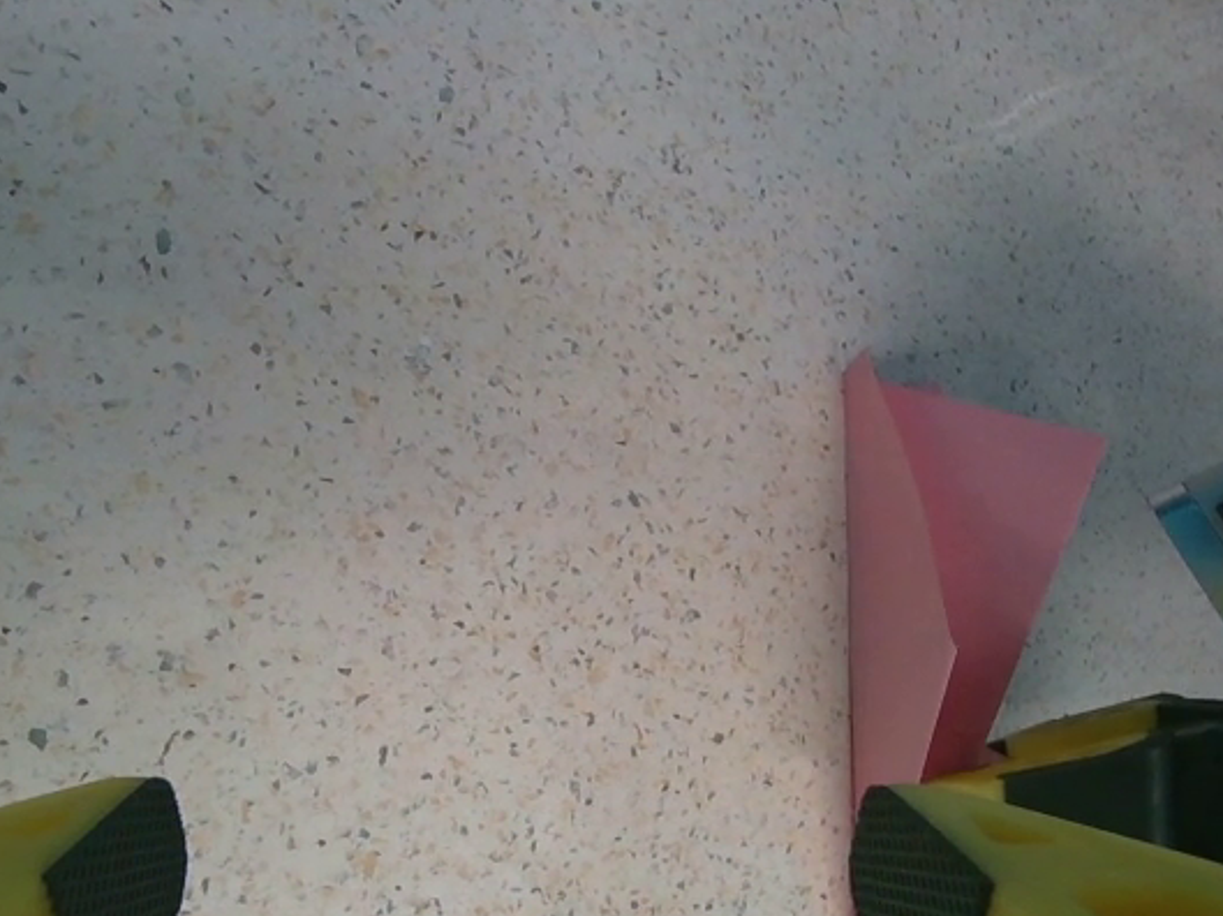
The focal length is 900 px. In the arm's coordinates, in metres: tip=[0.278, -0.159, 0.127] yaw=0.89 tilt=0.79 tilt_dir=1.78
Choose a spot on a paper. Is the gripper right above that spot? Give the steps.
Paper: at (962, 491)
Spot straight below the gripper: (228, 708)
Offset right in the picture ~ 0.231 m
Offset up in the picture ~ 0.058 m
Picture right, in the arm's axes = (cos(yaw), sin(yaw)) = (cos(0.89), sin(0.89)) = (0.629, 0.777)
Picture up, in the arm's axes = (-sin(yaw), cos(yaw)) = (-0.777, 0.629)
Move = offset right * picture right + offset up * picture up = 0.231 * (0.629, 0.777) + 0.058 * (-0.777, 0.629) = (0.100, 0.216) m
New position = tip + move = (0.278, -0.159) + (0.100, 0.216) = (0.378, 0.057) m
Length of the move = sqrt(0.100**2 + 0.216**2) = 0.238 m
Lined up (within 0.02 m)? 0.238 >= 0.02, so no
